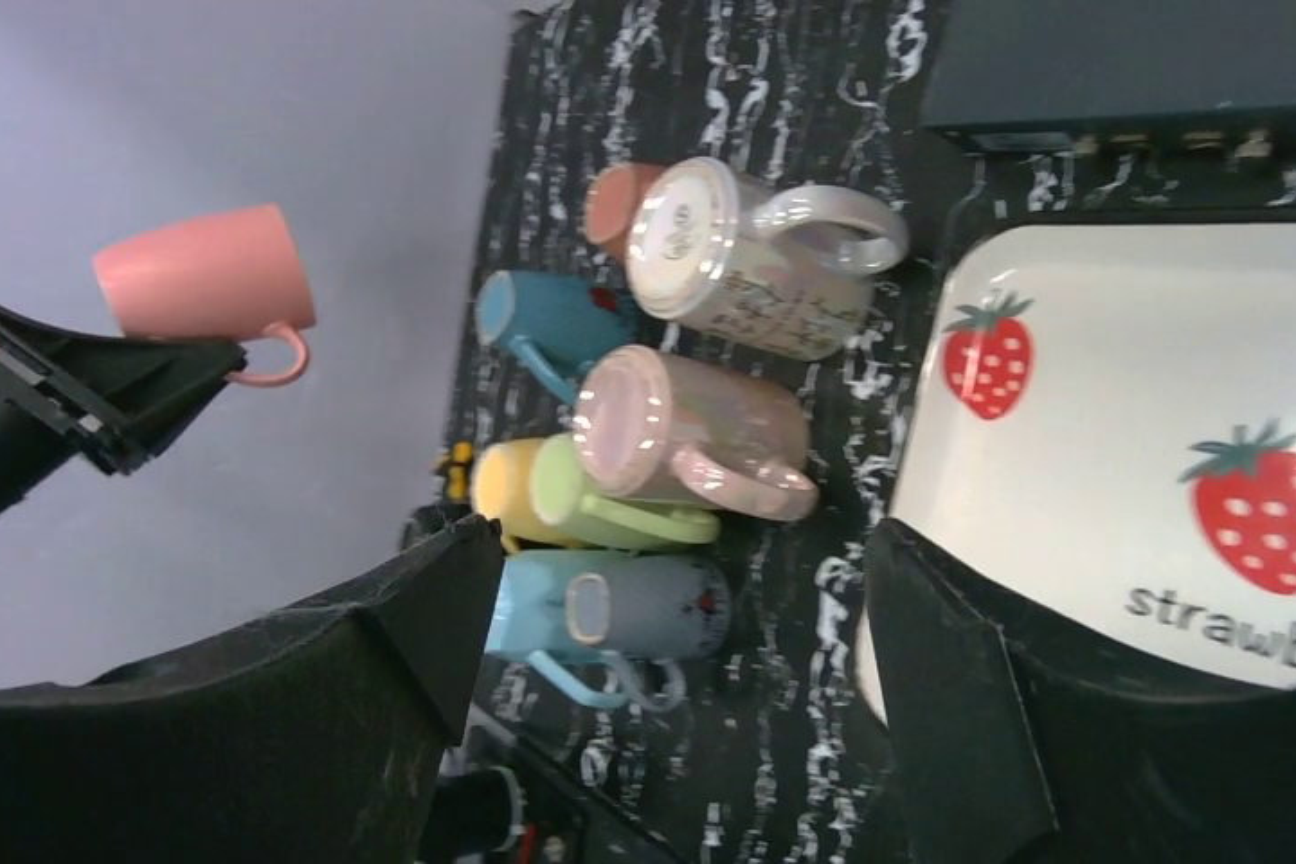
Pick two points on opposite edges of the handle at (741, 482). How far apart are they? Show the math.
True size ~ 8.0 cm
Edges: (672, 469), (817, 498)
Size in the image = sqrt((817 - 672)**2 + (498 - 469)**2) = 148 px
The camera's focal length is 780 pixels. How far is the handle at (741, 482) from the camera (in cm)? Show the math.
Distance from the camera = focal length * true size / size in the image = 780 * 8.0 / 148 = 42.2 cm
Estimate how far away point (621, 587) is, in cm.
46.6
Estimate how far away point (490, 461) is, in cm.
55.7
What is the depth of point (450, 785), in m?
0.615
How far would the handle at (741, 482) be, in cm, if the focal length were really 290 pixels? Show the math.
Distance from the camera = focal length * true size / size in the image = 290 * 8.0 / 148 = 15.7 cm
